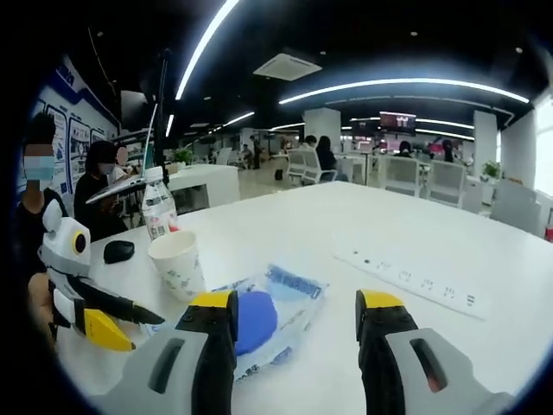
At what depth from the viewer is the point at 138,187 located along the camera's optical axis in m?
0.415

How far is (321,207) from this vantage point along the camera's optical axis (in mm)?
578

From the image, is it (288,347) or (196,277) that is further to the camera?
(196,277)

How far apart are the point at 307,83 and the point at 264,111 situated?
164.8cm

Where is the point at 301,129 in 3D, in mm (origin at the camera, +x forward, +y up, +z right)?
(4954, 2384, 219)

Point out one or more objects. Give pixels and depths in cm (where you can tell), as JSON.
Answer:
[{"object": "long white power strip", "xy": [414, 281], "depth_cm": 22.7}, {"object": "cup", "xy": [177, 263], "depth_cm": 17.4}, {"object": "wipes pack", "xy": [277, 304], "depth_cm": 19.4}, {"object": "black mouse", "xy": [118, 251]}]

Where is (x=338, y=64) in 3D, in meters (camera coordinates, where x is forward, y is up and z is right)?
(2.591, 2.811, 0.854)

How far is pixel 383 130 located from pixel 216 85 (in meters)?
3.631

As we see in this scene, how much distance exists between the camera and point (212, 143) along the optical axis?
4.768 metres

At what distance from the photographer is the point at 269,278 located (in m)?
0.242

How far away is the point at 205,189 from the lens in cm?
169.4

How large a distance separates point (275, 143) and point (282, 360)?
5.343 metres

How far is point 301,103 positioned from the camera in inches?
182.40

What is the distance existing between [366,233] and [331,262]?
148 millimetres

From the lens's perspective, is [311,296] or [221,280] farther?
[221,280]

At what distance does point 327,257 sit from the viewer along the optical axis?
1.036 feet

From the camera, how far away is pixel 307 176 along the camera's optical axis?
2.978 metres

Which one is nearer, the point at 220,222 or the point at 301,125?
the point at 220,222
